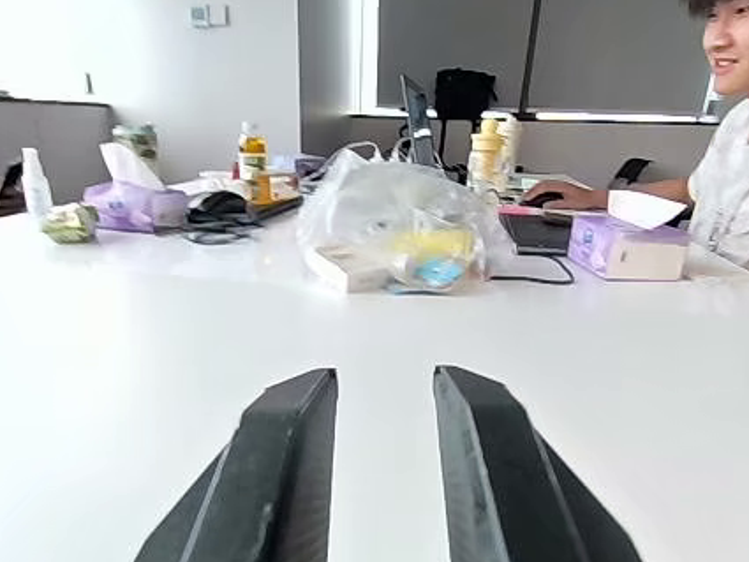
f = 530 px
(1) Compute the real length of the plastic bag at <397, 215>. Roughly is fine.
Solution: ~0.25 m.
